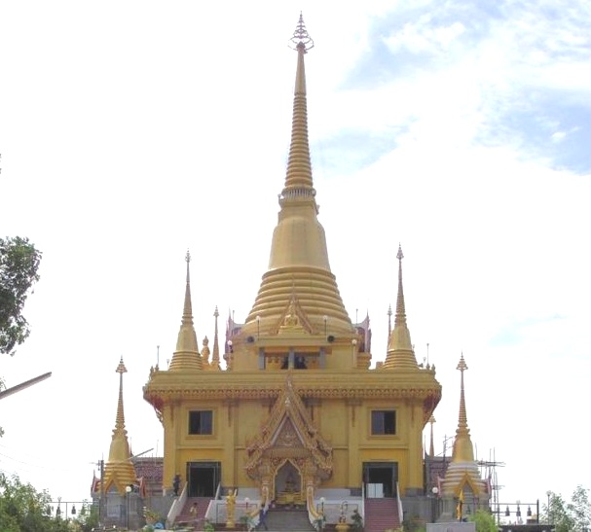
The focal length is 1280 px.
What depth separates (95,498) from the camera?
56844 millimetres

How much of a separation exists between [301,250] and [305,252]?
22 centimetres

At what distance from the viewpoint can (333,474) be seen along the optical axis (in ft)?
177

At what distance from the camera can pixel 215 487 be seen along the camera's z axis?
54281 mm

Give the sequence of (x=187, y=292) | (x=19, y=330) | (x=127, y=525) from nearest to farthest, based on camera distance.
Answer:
(x=19, y=330)
(x=127, y=525)
(x=187, y=292)

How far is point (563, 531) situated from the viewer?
49.3 metres

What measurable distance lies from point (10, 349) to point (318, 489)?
2983 cm

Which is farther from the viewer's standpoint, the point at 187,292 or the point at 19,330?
the point at 187,292

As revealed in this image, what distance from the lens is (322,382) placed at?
54.3 meters

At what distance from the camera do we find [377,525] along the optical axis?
48.7m

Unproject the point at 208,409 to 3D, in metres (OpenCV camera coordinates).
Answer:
(-3.74, 6.22, 55.19)

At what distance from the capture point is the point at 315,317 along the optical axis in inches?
2359

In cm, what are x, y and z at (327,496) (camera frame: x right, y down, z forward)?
(133, 959, 5309)

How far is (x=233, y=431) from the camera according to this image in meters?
54.7

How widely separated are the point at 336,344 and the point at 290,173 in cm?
1112

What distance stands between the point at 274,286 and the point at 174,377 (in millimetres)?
9443

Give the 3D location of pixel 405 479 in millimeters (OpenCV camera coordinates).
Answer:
(4611, 8977, 53562)

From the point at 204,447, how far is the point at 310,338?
22.1 feet

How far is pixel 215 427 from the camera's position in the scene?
55000 mm

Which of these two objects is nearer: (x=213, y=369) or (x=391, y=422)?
(x=391, y=422)

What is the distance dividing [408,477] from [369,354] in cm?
1083

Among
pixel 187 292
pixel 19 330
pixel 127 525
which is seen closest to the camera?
pixel 19 330

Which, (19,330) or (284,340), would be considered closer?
(19,330)
